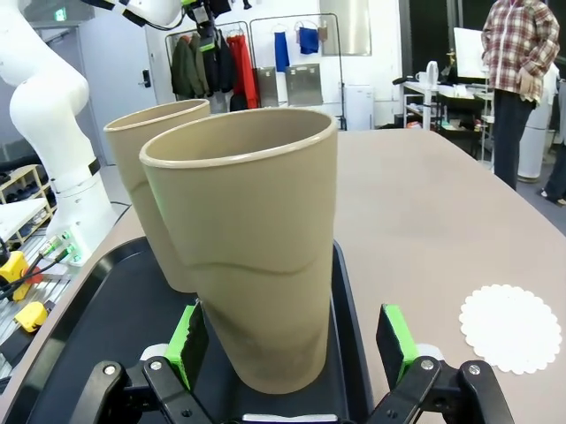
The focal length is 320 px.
Prompt: What's the range from the camera to the point at (193, 173)? No need to be exact.
Response: Approx. 0.1m

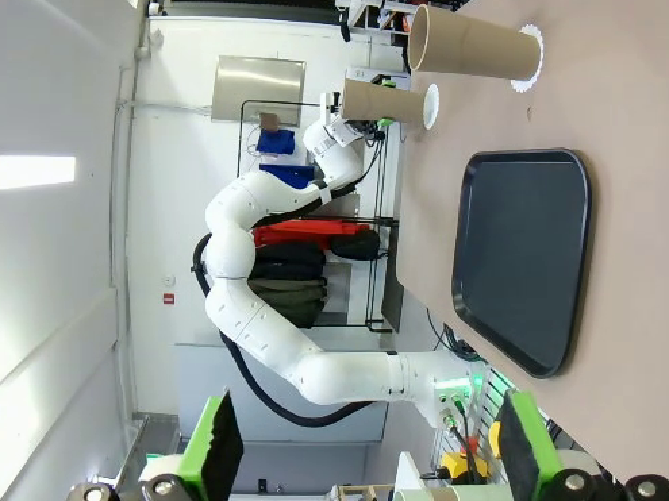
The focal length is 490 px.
Prompt: What's the range from the camera to the point at (296, 301)? No need to be exact.
Response: Approx. 4.2m

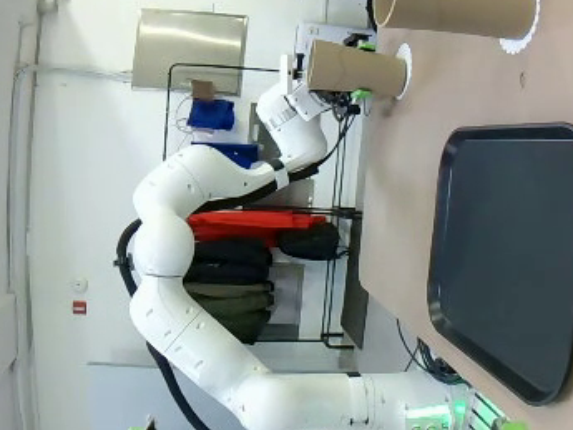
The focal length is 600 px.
Prompt: What's the range from the camera to the point at (258, 24)? No need to be exact.
Response: Approx. 4.3m

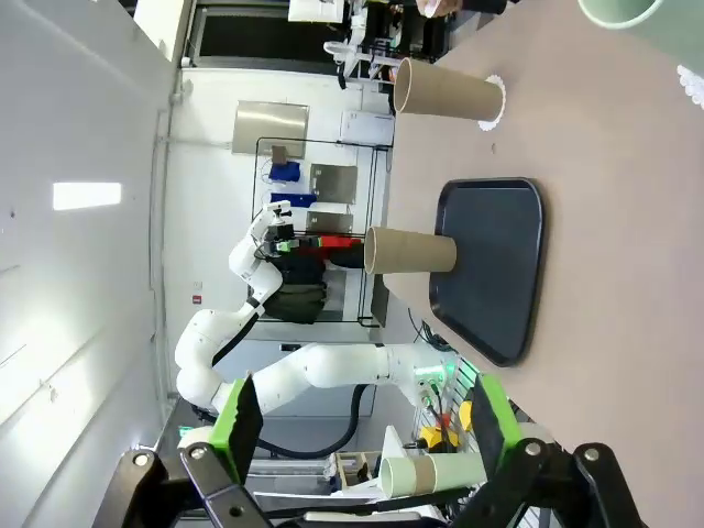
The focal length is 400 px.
Prompt: What's the range from the camera to the point at (431, 479)? No need to be exact.
Response: Approx. 0.7m

